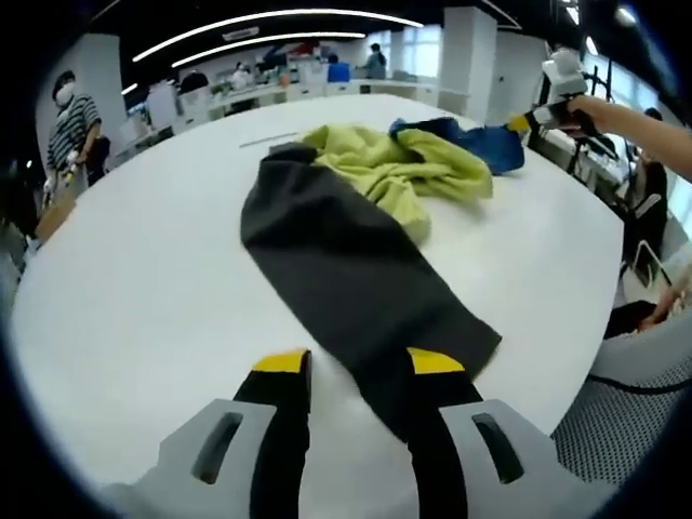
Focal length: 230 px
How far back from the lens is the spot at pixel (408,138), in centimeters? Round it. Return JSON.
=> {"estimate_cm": 24}
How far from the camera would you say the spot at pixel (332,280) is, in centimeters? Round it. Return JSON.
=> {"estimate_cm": 16}
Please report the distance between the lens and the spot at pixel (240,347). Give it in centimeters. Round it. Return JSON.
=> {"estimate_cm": 12}
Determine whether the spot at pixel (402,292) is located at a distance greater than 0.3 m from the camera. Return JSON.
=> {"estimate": false}
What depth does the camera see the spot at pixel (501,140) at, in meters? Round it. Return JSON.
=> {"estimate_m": 0.29}
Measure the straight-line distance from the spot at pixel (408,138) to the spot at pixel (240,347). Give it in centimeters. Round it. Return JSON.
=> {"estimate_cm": 26}
